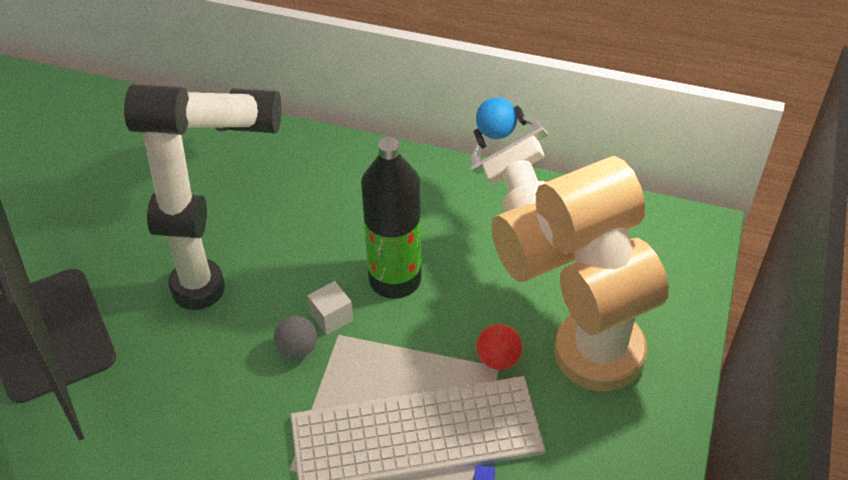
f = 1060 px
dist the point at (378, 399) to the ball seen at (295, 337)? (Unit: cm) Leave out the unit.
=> 16
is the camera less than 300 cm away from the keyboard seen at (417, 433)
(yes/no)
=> yes
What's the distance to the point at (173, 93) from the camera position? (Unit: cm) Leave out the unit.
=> 144
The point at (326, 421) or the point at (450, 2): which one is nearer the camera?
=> point at (326, 421)
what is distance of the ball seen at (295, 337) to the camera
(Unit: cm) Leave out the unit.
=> 160
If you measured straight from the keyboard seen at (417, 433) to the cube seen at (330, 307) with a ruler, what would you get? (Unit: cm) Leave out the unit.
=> 25
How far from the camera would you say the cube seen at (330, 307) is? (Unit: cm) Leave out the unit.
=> 165
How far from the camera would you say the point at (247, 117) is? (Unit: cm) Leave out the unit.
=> 160
